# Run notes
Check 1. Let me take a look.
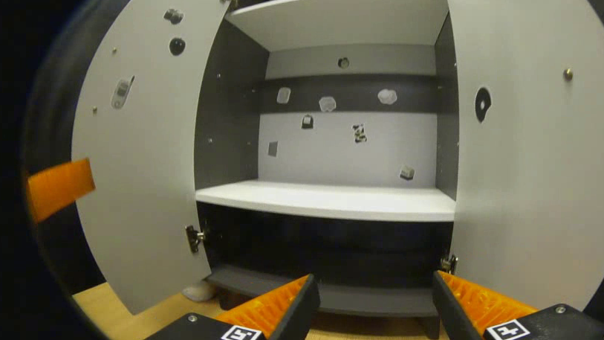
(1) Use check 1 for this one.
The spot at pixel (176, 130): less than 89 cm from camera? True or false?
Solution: True
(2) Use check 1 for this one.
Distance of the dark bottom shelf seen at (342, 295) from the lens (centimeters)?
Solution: Around 37.6 cm
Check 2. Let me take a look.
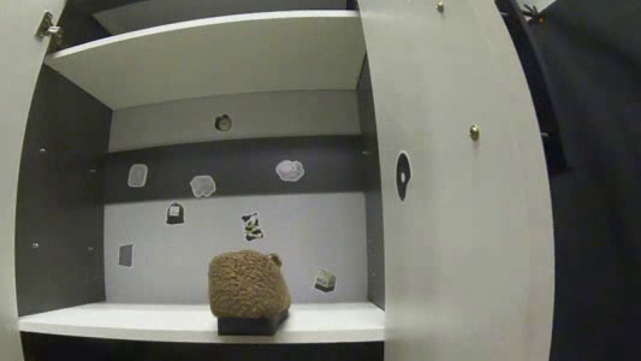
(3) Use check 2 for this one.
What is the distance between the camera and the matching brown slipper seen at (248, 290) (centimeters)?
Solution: Around 32.8 cm
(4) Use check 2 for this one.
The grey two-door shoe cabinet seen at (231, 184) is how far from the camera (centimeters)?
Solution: Around 71.5 cm
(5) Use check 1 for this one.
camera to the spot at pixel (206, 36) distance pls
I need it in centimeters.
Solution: Around 39.2 cm
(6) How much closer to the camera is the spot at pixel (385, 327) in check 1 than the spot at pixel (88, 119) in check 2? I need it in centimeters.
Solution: 23.6 cm
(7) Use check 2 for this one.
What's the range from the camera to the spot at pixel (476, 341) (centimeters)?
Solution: Around 16.6 cm
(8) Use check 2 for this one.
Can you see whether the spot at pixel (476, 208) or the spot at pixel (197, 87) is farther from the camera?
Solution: The spot at pixel (197, 87)
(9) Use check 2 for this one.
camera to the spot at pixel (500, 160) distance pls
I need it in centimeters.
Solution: Around 15.6 cm
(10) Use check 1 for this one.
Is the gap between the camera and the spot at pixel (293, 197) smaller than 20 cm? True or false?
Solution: False
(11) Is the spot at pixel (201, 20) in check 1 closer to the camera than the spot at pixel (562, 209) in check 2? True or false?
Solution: True
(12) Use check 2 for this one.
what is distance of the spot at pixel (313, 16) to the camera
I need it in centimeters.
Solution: Around 50.1 cm
